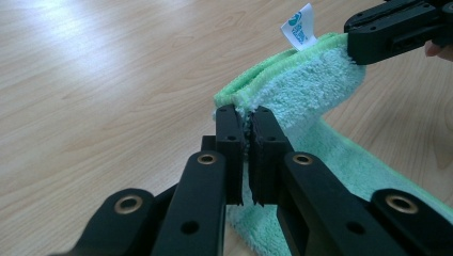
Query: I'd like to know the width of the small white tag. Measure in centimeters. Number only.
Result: 1.5
